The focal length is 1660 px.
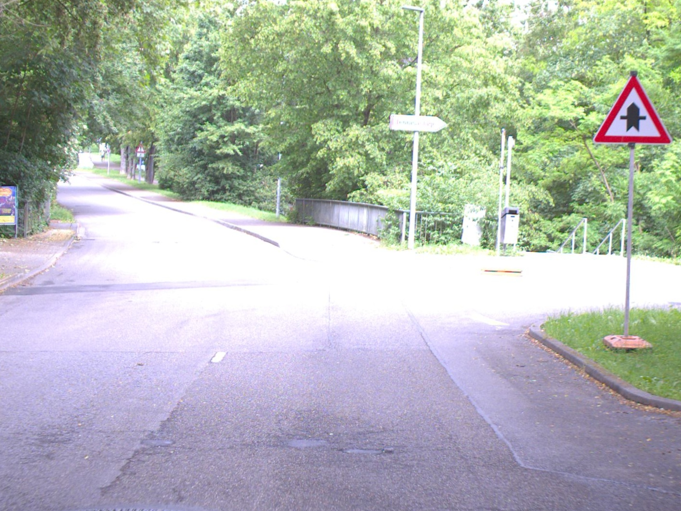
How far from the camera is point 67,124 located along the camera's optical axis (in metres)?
46.6

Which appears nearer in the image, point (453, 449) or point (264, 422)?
point (453, 449)

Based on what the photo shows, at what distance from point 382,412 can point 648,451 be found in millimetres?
2524

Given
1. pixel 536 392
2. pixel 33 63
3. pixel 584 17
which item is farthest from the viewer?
pixel 584 17

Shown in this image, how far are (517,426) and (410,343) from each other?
715cm

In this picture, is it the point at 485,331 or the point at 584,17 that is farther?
the point at 584,17

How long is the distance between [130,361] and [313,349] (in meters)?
2.55

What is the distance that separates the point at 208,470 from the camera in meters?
9.33

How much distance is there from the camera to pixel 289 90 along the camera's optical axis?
195 ft

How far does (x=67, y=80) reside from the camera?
144 feet

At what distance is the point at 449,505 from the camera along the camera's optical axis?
8.45m

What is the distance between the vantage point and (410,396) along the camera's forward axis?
13.4m

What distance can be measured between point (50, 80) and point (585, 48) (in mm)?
29369

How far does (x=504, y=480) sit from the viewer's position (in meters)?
9.22

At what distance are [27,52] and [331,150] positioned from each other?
16.0 meters

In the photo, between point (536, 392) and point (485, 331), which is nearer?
point (536, 392)

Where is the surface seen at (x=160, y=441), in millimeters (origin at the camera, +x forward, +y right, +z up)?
(10463, -1135, -1160)

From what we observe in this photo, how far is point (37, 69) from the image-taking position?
143ft

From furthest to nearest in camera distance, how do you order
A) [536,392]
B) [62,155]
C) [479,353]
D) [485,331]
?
[62,155] > [485,331] > [479,353] > [536,392]

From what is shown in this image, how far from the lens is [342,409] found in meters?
12.4

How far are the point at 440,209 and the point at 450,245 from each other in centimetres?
261

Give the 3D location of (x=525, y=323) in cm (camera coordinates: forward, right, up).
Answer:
(2230, 250, -91)

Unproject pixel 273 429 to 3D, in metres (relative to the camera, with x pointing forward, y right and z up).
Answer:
(11.16, -0.45, -1.16)
